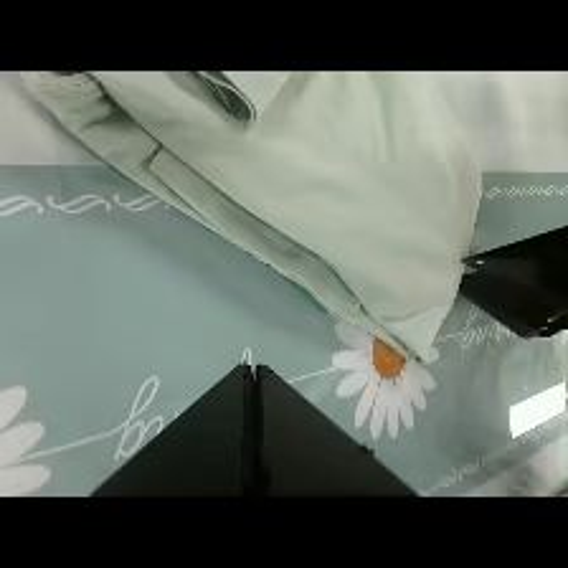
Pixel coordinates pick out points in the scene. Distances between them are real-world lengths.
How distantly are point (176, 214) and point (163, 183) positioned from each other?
0.018m

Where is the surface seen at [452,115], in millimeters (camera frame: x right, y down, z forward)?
(156, -149, 506)

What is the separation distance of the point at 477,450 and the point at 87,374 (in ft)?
1.184

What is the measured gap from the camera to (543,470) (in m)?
0.595

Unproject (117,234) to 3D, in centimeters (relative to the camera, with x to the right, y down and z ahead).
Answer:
(-7.6, -3.1, 31.4)

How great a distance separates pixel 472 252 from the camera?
1.723 ft

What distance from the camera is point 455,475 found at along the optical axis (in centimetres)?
49.9

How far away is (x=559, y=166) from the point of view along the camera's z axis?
2.051 feet

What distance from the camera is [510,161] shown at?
565mm

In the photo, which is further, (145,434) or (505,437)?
(505,437)

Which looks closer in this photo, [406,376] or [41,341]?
[41,341]

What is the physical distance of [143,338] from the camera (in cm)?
32.2

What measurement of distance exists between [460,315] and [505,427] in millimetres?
125

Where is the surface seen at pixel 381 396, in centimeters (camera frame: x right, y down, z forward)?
(8.5, 7.5, 44.2)

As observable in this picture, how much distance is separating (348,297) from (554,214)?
317 mm

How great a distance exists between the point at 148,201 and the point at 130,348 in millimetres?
79

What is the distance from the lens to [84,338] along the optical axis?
0.302 m

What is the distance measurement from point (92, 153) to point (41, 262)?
2.42 inches

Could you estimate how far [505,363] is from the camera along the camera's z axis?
55.3 centimetres

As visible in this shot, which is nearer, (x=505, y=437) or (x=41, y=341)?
(x=41, y=341)

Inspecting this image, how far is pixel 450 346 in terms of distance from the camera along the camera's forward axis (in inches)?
19.60
